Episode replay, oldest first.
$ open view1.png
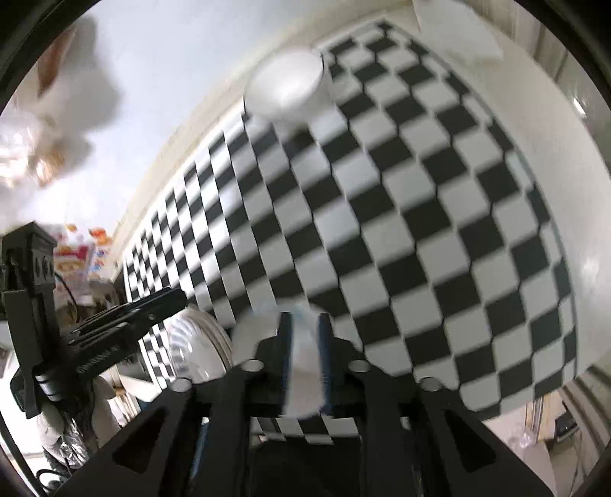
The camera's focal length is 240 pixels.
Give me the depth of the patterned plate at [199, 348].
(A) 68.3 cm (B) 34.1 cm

B

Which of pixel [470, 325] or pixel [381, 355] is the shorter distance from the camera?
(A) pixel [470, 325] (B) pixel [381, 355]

A

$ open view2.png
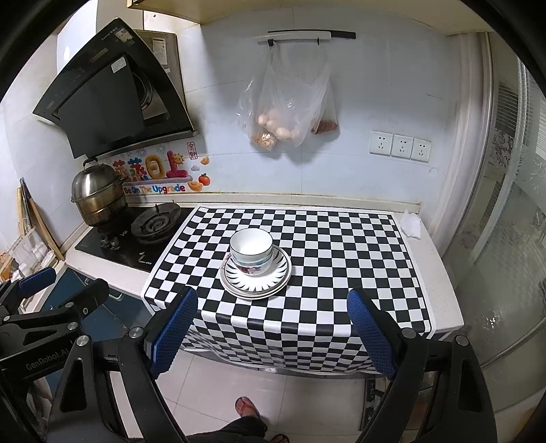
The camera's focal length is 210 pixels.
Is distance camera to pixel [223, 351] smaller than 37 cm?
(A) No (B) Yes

A

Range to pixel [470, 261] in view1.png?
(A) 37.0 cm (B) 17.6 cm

B

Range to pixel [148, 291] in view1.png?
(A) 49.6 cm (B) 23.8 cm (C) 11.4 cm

A

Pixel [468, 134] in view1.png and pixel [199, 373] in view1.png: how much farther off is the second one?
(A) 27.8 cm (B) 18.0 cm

B

